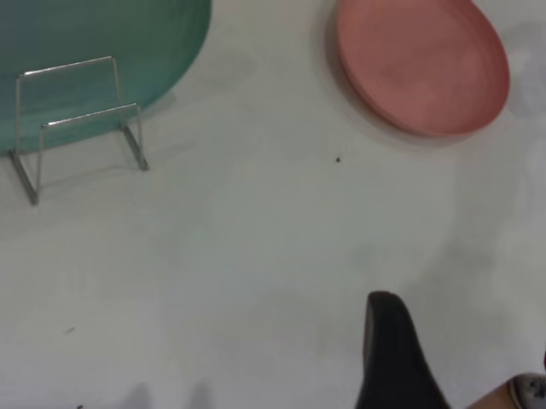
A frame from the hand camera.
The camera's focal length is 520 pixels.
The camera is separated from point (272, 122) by 47.5 centimeters.
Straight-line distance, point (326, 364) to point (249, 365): 6.3 centimeters.
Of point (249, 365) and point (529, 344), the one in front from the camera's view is point (249, 365).
